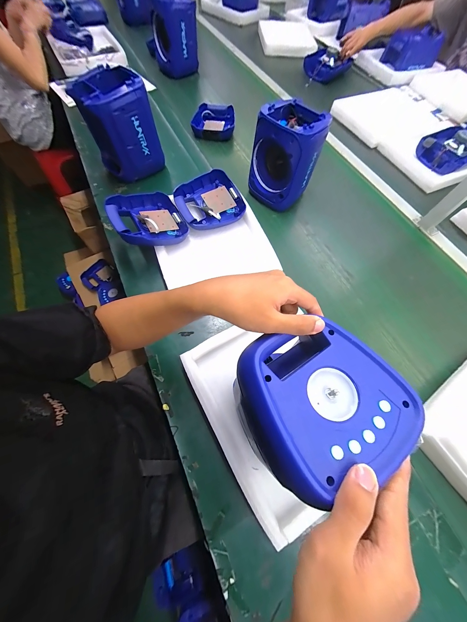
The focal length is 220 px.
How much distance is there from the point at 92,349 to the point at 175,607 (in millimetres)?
939

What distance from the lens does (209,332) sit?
0.522 meters

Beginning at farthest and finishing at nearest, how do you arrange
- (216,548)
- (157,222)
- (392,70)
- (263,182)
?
(392,70) → (263,182) → (157,222) → (216,548)

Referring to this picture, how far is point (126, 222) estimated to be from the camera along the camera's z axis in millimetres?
579

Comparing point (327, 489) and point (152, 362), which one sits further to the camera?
point (152, 362)

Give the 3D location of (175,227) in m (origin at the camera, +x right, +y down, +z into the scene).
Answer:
(-0.156, -0.225, 0.592)

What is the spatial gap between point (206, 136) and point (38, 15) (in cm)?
98.2

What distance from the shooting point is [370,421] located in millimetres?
216

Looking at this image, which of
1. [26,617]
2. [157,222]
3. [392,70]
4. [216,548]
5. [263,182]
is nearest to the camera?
[26,617]

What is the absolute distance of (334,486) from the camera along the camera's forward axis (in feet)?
0.618

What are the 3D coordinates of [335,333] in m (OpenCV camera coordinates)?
(0.120, 0.027, 0.257)

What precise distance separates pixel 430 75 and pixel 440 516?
190.1 cm

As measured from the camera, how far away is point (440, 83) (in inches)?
44.70

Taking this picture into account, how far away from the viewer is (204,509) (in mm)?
388

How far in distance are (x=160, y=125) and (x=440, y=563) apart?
1366 millimetres

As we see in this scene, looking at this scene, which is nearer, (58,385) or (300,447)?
(300,447)

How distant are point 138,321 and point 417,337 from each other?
95.1 cm

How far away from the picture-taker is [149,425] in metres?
0.480

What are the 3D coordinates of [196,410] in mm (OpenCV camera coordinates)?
(-76, 205, 448)

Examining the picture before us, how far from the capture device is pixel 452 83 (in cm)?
114.3

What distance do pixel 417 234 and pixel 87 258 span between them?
1.604m

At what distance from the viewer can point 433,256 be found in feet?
2.389

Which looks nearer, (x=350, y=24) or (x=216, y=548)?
(x=216, y=548)
